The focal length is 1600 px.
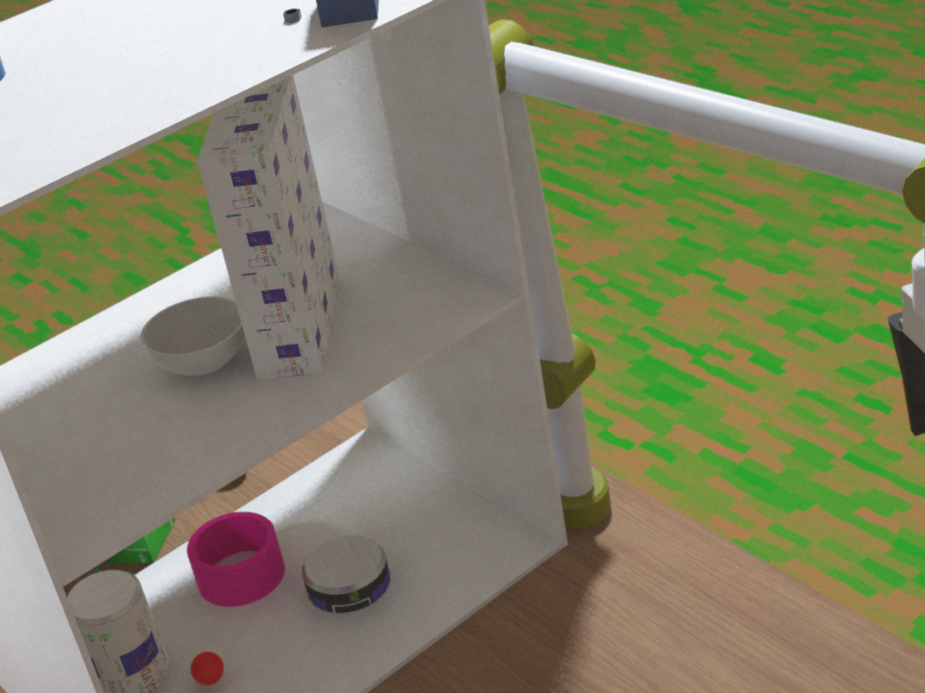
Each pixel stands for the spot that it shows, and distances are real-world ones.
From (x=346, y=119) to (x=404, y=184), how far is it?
89mm

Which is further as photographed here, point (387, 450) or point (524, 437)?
point (387, 450)

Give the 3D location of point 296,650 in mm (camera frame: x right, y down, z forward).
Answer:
(-161, 294, 1549)

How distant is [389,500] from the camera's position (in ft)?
5.638

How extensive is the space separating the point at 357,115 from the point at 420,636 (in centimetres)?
50.3

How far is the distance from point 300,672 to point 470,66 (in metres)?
0.595

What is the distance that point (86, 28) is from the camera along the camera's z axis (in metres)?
1.330

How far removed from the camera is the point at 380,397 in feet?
5.827

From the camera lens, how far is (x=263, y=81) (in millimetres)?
1183

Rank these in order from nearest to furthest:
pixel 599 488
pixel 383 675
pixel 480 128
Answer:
pixel 480 128 < pixel 383 675 < pixel 599 488

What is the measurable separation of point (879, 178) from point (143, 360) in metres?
0.668

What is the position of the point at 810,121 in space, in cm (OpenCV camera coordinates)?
(27.0, -17.5, 124.4)

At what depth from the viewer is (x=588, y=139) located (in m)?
4.224

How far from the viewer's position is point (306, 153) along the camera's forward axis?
1430mm

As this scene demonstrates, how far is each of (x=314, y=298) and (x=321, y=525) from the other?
384 millimetres

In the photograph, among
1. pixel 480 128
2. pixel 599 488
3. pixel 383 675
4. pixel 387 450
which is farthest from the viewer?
pixel 387 450

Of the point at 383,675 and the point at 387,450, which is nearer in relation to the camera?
the point at 383,675

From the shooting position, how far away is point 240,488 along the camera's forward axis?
1.785 m

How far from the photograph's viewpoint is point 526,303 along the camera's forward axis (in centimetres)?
145.9

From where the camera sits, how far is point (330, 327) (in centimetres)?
145.0

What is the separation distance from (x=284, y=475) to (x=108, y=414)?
1.385ft

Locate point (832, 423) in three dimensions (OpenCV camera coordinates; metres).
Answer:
(0.711, 0.147, 3.084)
